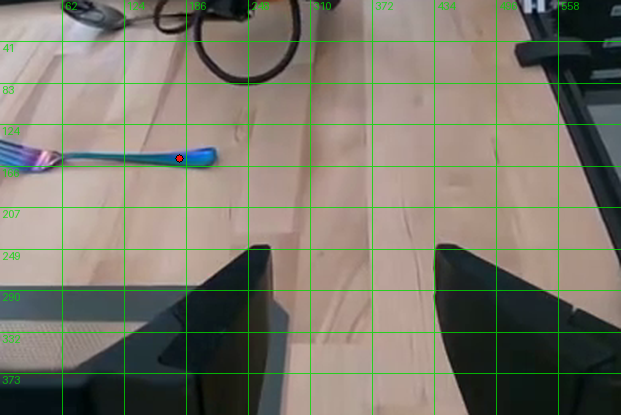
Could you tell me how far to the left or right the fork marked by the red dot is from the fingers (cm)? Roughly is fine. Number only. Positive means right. -11
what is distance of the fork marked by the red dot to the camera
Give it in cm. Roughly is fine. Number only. 41
